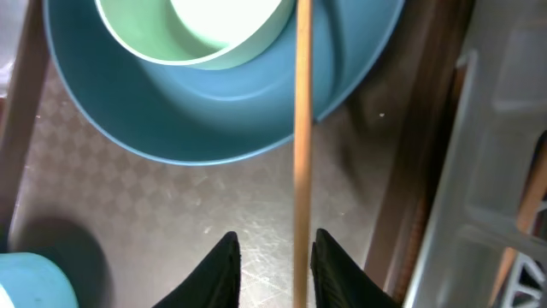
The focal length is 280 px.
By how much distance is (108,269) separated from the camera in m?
0.21

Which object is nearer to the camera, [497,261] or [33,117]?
[497,261]

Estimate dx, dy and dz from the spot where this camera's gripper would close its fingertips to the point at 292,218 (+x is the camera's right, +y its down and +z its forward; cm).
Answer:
(1.4, 0.7, 8.1)

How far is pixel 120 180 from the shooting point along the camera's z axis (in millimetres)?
207

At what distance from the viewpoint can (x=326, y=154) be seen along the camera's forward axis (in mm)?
172

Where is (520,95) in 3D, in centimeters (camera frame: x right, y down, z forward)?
(8.6, -2.0, 9.5)

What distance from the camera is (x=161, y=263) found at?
0.20m

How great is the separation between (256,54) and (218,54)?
0.04 metres

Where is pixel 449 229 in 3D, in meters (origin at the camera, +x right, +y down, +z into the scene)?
(0.074, 0.032, 0.114)

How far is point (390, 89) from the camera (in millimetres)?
164

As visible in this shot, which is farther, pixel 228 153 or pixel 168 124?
pixel 168 124

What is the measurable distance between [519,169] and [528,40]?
0.149 ft

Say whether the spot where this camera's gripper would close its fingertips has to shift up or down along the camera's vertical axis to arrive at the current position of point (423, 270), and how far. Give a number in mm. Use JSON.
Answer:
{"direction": "down", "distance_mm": 19}

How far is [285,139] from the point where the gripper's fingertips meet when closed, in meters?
0.05

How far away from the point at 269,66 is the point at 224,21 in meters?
0.05

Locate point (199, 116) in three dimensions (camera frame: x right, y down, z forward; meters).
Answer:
(-0.048, -0.024, 0.188)

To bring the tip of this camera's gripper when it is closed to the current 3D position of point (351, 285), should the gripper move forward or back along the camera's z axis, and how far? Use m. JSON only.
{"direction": "back", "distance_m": 0.036}

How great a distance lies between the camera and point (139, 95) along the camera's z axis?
19.0 centimetres

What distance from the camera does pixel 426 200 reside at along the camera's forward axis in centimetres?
15.6

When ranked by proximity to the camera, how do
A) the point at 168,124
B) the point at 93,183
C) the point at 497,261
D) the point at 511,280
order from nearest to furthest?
the point at 497,261, the point at 511,280, the point at 168,124, the point at 93,183

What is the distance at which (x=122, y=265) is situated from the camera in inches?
8.01

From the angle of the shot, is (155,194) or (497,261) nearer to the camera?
(497,261)

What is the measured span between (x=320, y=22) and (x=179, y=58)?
90 millimetres

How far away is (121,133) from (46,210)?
0.13 m

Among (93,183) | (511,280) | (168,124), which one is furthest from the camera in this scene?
(93,183)

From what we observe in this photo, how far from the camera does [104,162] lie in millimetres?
211

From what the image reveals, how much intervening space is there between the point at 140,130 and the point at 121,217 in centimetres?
8.1
